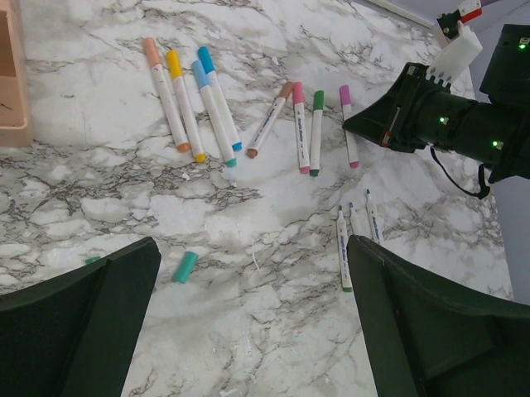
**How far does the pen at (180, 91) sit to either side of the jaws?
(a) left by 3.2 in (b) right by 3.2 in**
(a) left by 3.2 in

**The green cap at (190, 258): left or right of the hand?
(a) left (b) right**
(a) left

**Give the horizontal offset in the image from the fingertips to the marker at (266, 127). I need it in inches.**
right by 0.3 in

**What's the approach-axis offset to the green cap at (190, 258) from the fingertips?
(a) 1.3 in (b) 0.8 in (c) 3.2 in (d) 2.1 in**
(c) 3.2 in

